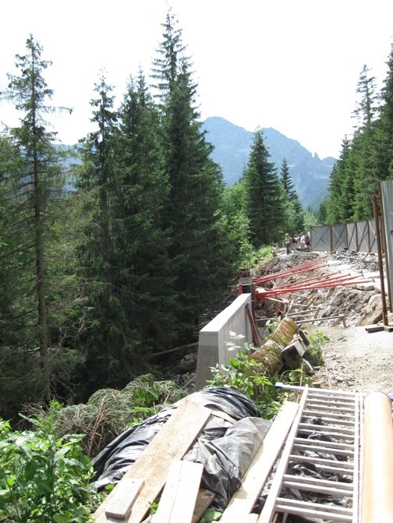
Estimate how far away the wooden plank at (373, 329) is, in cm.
718.8
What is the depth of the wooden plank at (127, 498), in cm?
256.6
